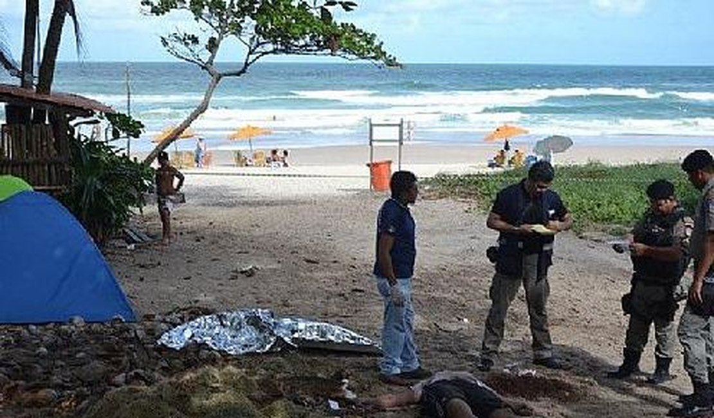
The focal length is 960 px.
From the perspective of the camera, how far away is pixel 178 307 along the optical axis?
888 centimetres

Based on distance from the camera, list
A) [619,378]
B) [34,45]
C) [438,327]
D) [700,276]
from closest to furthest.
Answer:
[700,276] → [619,378] → [438,327] → [34,45]

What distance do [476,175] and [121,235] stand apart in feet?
32.8

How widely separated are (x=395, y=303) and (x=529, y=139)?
101ft

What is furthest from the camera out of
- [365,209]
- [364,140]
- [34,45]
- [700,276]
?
[364,140]

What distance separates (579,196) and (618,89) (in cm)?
5586

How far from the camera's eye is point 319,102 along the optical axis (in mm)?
55250

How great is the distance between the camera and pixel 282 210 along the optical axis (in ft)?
54.4

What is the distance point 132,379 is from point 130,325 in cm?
162

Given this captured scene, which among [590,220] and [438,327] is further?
[590,220]

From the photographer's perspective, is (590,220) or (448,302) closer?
(448,302)

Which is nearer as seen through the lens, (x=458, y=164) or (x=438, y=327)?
(x=438, y=327)

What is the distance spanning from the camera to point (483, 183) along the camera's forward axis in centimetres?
1925

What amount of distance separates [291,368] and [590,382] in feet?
7.06

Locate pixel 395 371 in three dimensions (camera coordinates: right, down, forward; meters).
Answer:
(0.27, 1.11, 6.58)

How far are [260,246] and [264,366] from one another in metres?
6.28

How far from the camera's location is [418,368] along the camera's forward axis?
6.73m

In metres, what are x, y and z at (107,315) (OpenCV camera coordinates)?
(-2.06, 0.88, 7.91)

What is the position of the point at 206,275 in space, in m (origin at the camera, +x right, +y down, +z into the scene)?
(-1.67, 0.74, 10.64)

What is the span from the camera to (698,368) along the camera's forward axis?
6.12 metres

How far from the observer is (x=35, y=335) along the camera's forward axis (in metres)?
7.38

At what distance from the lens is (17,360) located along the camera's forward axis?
21.9 ft

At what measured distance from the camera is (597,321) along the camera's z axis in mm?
9172
